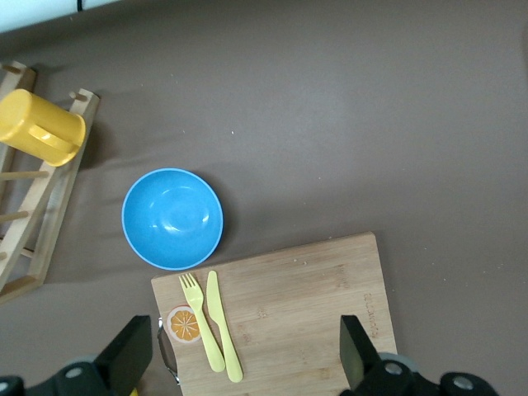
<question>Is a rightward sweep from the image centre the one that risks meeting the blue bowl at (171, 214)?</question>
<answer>no</answer>
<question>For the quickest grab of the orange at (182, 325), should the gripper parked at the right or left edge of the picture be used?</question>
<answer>left</answer>
